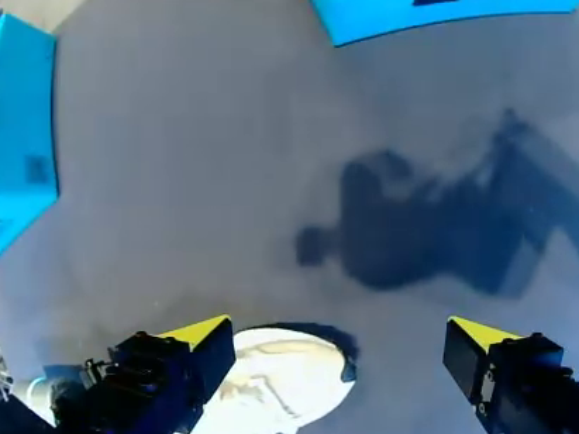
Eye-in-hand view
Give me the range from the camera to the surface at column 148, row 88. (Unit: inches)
11.7 in
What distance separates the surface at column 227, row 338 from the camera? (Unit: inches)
4.4 in
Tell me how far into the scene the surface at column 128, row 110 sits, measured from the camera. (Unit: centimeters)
30.2 cm
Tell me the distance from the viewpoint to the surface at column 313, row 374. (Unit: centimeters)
22.3 cm
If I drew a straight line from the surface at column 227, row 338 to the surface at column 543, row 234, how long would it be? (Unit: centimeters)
31.8 cm
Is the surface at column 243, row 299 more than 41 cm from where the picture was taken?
no
